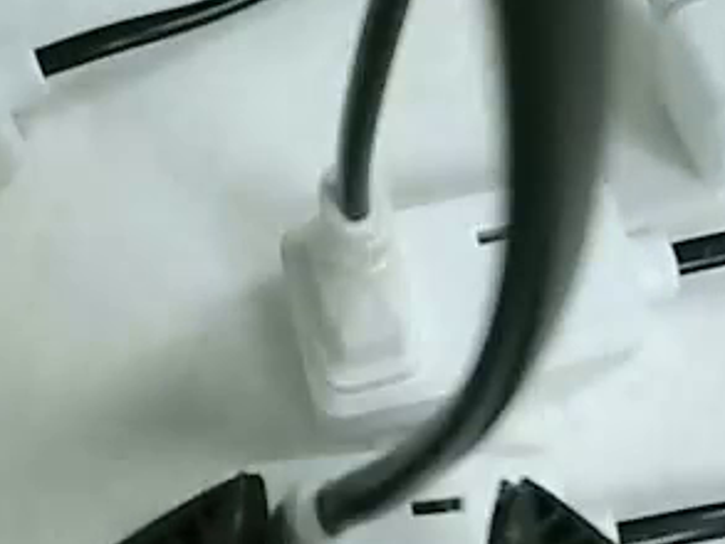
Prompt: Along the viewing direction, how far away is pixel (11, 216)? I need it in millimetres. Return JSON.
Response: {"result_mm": 181}

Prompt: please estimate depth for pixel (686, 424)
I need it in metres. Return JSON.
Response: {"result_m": 0.170}

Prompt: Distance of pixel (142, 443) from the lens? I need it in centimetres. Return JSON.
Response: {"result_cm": 16.8}

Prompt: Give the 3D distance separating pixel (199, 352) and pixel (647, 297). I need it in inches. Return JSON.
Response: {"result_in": 2.7}

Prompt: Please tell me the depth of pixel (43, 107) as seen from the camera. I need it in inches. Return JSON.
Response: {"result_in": 7.4}

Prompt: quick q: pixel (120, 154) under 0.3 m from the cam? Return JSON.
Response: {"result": true}

